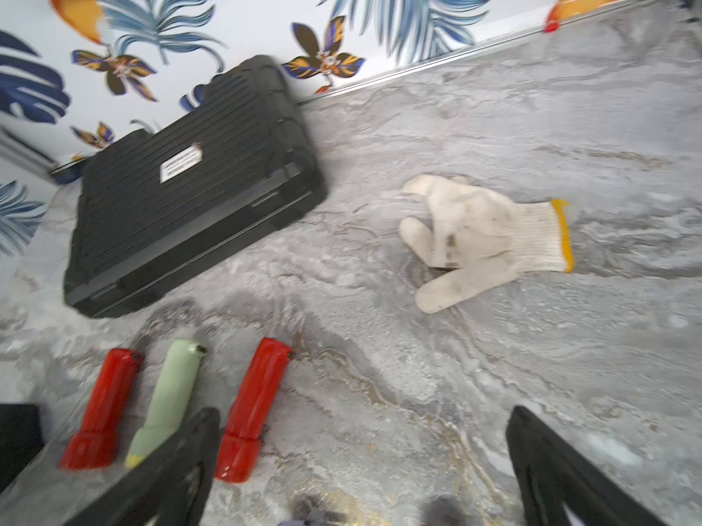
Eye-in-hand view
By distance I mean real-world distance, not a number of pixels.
the spot at pixel (379, 410) ↔ the spot at pixel (498, 504) distance: 115 mm
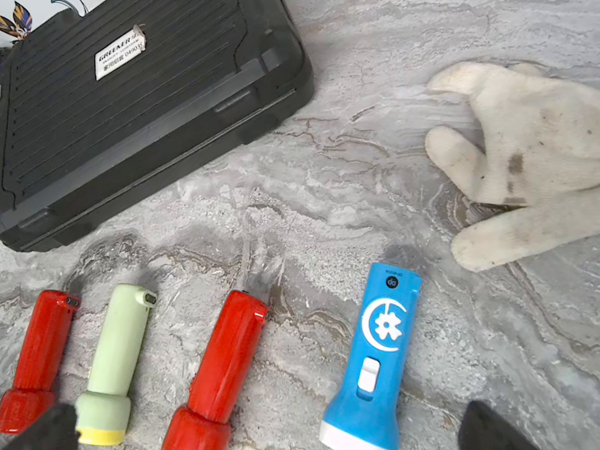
the spot at pixel (80, 51) ↔ the spot at pixel (31, 446) distance: 463 mm
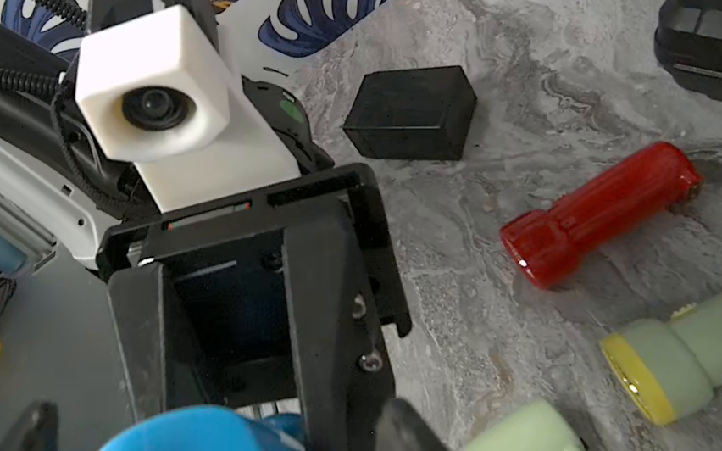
the spot at pixel (628, 331) ↔ the spot at pixel (517, 187) distance: 154 mm
